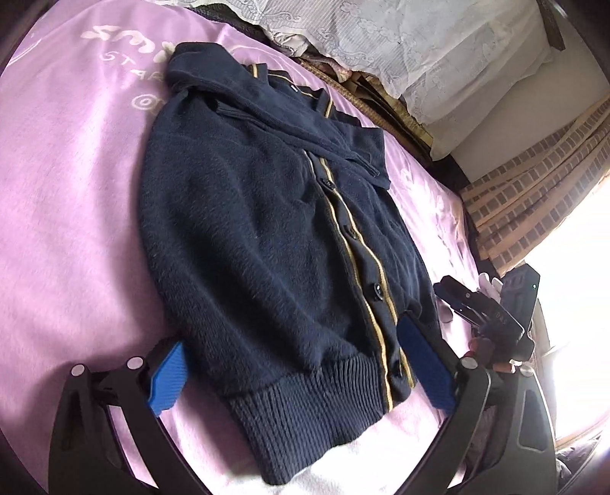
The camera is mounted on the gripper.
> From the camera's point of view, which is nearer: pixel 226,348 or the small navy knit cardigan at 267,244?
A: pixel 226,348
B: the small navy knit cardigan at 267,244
A
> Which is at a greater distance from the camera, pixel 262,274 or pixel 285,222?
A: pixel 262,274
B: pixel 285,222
B
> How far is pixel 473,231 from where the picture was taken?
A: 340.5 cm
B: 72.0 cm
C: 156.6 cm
B
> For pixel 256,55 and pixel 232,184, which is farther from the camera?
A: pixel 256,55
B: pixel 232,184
A
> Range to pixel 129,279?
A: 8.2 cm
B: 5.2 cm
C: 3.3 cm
A
